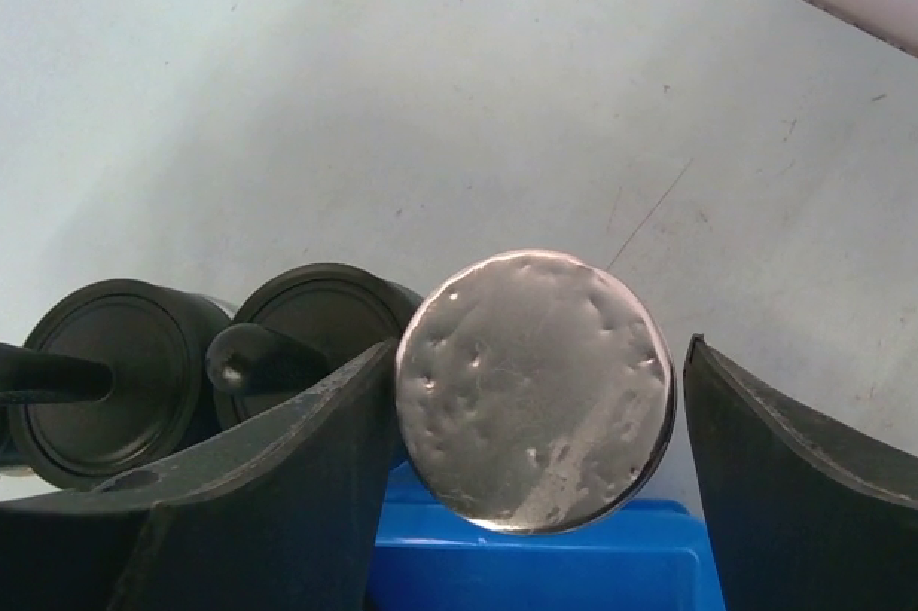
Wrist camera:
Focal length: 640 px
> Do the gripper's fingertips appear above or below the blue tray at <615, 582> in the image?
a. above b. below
a
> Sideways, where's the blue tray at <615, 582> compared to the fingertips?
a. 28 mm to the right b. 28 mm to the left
a
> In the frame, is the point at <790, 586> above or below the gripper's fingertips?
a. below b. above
a
